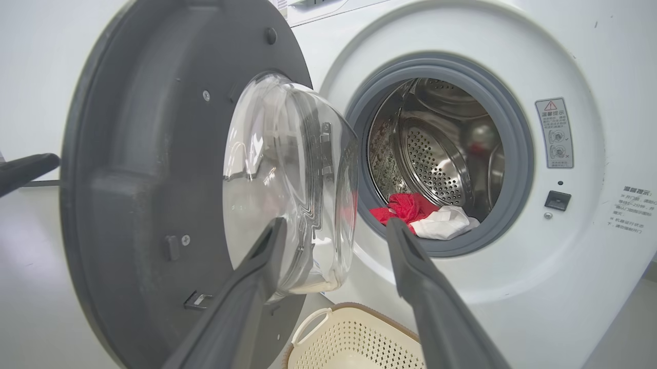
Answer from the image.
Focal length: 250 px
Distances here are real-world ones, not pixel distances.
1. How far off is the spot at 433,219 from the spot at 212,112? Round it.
42 cm
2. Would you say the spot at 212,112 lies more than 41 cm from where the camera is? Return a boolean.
false
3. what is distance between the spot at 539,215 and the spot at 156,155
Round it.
40 cm
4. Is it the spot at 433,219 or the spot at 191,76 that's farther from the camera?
the spot at 433,219
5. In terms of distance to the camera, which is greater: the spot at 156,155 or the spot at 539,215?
the spot at 539,215
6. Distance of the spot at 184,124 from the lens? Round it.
16 cm
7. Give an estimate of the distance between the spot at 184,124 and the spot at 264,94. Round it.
9 cm
